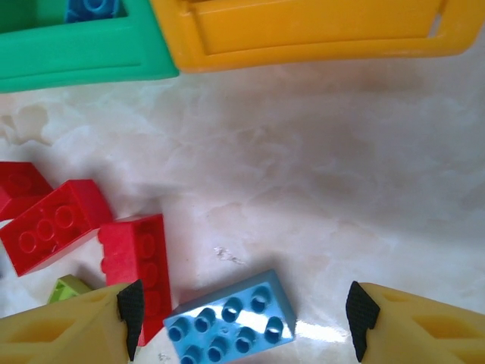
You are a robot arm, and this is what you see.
Which side of the green container at (46, 52) would you tap to send it away from the middle of the picture, left or right?
Answer:
right
If a pointer landed on the red lego at (41, 235) when it was meant for the blue brick at (241, 320), which direction would correct it, right or left?
Answer:
right
From the camera's view, which side of the gripper, left or right, is opposite the side the red lego at (41, 235) is on?
Answer:
right
In image coordinates where y increases downward, which object has the smaller y value: the red lego at (41, 235) or the blue brick at (241, 320)?
Answer:
the red lego
